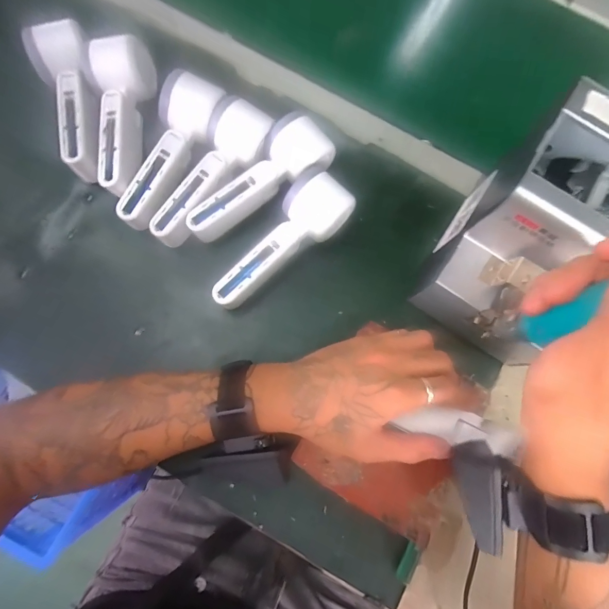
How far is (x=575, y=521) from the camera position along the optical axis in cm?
20.1

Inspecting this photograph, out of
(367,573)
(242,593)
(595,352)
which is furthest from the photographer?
(242,593)

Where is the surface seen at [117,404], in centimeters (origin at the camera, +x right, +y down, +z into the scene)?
(-14.6, 7.8, 27.8)

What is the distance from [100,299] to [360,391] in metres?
0.31

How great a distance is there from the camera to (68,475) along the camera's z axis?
0.27 metres

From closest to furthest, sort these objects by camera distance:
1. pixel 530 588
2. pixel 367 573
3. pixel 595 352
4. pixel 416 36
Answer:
pixel 595 352
pixel 530 588
pixel 367 573
pixel 416 36

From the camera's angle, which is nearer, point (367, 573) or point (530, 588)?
point (530, 588)

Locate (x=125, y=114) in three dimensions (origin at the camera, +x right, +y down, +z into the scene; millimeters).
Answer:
(-177, -188, 352)

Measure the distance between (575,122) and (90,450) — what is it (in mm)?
434

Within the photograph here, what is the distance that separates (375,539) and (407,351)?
0.618 feet

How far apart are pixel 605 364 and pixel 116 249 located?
16.90 inches

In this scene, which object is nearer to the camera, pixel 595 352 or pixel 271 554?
pixel 595 352

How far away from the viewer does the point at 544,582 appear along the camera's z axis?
22.1 cm

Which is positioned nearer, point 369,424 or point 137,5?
point 369,424

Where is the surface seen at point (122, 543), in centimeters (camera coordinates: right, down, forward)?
(-22.9, 30.0, 44.6)

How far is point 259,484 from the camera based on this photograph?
0.33m

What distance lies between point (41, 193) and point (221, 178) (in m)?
0.19

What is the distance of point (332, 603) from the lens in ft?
1.43

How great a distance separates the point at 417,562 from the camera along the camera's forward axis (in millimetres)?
317

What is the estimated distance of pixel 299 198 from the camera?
1.128ft

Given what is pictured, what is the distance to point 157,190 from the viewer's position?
346 mm

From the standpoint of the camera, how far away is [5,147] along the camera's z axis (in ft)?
2.08

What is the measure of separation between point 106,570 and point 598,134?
64.5 cm
